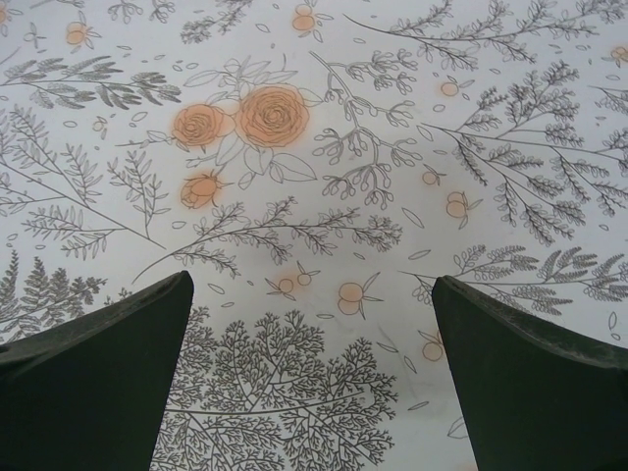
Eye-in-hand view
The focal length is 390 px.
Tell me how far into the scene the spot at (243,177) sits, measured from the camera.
It's 19.9 centimeters away.
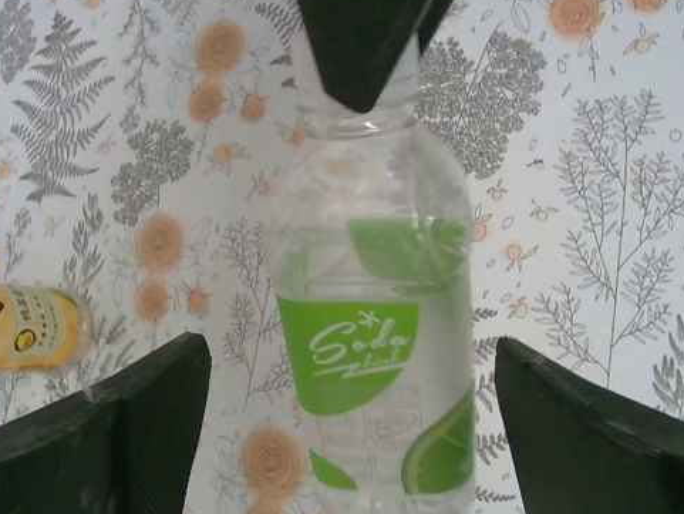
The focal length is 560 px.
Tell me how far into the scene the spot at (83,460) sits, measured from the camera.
It's 8.4 centimeters away.
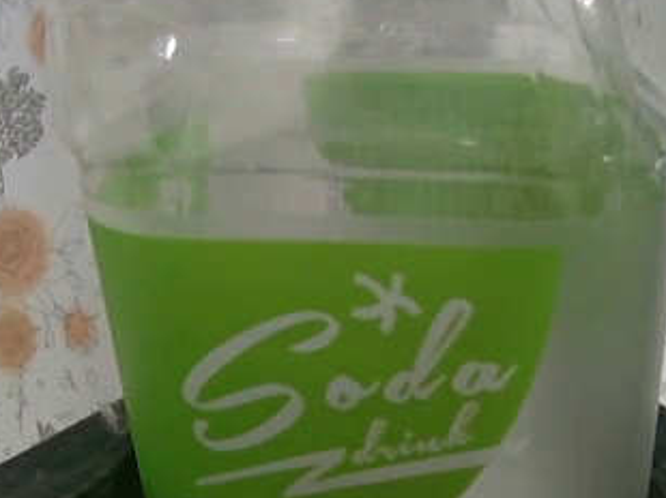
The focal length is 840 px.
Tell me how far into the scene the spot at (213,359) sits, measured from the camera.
It's 7.1 centimeters away.
